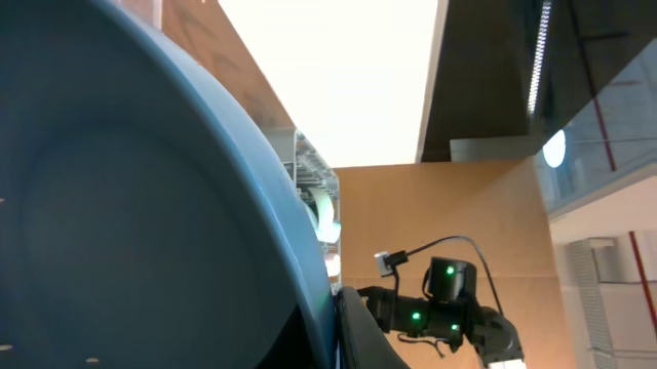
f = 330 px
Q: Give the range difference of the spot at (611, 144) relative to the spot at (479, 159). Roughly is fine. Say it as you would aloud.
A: sixty-six centimetres
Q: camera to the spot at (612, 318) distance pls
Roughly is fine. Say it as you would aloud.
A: two hundred twenty-one centimetres
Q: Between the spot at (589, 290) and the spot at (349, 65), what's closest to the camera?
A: the spot at (349, 65)
